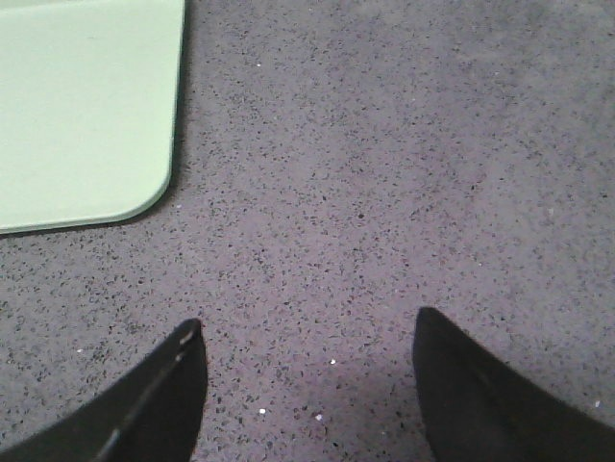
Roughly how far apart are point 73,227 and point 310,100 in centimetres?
18.6

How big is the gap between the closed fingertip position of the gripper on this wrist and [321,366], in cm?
13.6

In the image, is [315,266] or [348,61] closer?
[315,266]

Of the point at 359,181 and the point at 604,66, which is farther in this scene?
the point at 604,66

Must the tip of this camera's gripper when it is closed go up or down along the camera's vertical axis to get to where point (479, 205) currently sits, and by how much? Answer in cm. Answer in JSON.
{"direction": "up", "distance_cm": 4.1}

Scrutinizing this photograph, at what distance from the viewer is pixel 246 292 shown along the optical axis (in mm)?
271

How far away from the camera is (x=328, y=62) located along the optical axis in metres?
0.379

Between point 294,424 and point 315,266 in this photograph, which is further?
point 315,266

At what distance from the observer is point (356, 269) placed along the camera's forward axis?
27.4cm

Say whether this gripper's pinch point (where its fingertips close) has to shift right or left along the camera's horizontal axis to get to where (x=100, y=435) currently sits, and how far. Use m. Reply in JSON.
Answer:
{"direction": "left", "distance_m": 0.032}

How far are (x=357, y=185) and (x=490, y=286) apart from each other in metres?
0.101

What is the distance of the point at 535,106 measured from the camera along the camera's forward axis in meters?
0.336

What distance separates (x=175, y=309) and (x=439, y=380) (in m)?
0.201

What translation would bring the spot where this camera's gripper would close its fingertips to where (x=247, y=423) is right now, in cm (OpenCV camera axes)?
(-3.1, 6.7, 11.6)

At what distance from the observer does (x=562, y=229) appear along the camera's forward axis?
0.280m

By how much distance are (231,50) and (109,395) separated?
359 mm

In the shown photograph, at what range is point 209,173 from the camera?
32.2 centimetres

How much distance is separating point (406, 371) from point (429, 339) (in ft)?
0.499

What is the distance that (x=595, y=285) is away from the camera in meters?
0.259

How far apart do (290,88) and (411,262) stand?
171mm

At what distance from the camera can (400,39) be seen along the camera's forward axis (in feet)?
1.271

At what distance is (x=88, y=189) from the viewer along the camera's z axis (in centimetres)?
31.8

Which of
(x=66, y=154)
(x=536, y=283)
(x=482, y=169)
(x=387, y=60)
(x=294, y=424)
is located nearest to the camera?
(x=294, y=424)

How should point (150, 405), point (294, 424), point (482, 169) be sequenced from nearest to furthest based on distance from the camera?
point (150, 405)
point (294, 424)
point (482, 169)

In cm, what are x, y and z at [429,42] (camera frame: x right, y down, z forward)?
(10.0, -14.2, 38.2)

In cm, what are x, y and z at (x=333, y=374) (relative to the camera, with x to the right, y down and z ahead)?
(1.5, 7.9, 24.2)

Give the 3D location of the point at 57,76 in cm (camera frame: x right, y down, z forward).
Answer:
(-20.0, -11.6, 38.6)
